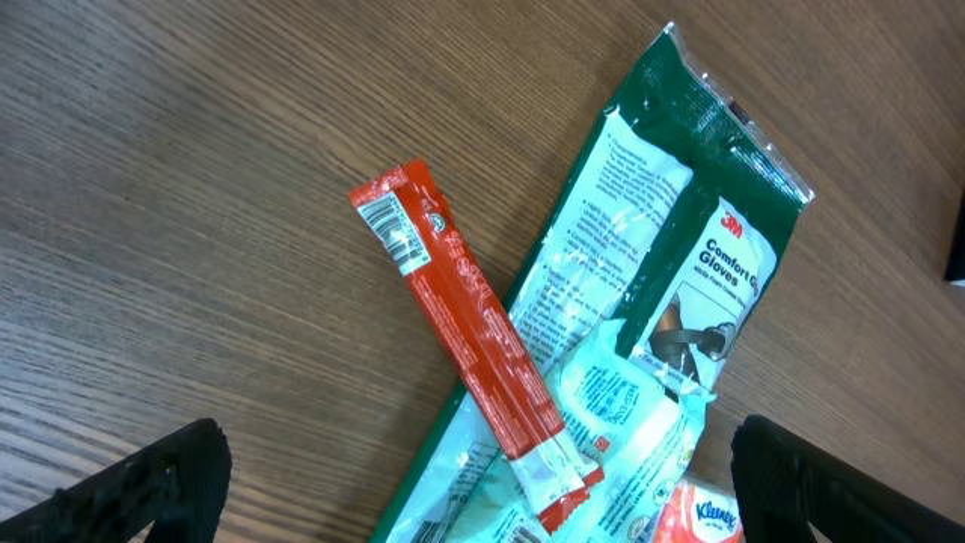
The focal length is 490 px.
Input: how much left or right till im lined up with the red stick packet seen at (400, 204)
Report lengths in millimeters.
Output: Left by 32 mm.
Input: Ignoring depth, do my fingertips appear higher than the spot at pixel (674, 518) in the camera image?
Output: Yes.
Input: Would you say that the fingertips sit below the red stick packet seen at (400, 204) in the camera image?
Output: Yes.
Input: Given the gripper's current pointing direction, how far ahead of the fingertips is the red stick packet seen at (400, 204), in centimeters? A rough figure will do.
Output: 11 cm.
